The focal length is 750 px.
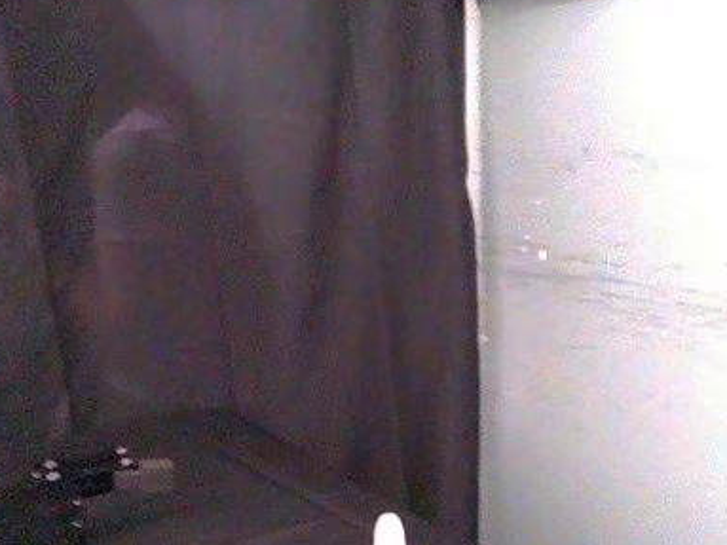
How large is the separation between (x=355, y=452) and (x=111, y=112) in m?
0.505

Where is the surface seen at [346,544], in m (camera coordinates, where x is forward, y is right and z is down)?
(0.577, -0.013, 0.214)

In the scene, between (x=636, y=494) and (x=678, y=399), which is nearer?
(x=678, y=399)

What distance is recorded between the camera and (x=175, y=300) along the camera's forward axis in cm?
87.0

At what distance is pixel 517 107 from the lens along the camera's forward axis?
0.871m

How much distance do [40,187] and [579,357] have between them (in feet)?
2.012

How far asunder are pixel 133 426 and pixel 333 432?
24.8 centimetres

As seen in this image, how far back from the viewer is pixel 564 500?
0.879 meters

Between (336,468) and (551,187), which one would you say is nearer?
(551,187)

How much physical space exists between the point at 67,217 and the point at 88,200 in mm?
29

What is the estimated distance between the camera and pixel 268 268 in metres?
0.898

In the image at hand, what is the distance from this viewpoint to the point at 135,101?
2.648ft

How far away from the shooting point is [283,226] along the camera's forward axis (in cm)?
89.3

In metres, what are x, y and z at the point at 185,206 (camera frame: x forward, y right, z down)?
(0.853, -0.203, -0.075)

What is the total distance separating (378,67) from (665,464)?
0.540 metres

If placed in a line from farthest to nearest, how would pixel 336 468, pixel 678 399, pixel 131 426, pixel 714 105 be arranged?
1. pixel 336 468
2. pixel 131 426
3. pixel 678 399
4. pixel 714 105

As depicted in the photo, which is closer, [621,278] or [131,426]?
[621,278]

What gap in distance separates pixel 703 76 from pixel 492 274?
0.330m

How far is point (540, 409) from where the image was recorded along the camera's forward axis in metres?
0.893

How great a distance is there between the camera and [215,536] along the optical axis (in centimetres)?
59.7

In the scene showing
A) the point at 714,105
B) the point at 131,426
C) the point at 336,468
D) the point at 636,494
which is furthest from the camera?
the point at 336,468

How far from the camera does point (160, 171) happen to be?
833 mm

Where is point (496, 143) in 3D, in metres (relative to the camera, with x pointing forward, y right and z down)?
(0.903, 0.157, -0.152)
